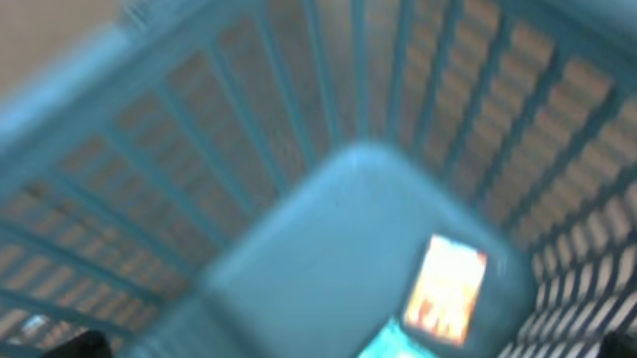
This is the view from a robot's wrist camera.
lens-to-grey basket located at [359, 101] distance	411 mm.
spatial distance pixel [96, 355] to the grey basket located at [359, 101]	346 mm.
nearer item, pixel [506, 251] vs pixel [44, 93]	Pixel [44, 93].
front-most of pixel [348, 248], pixel [578, 326]	Pixel [578, 326].
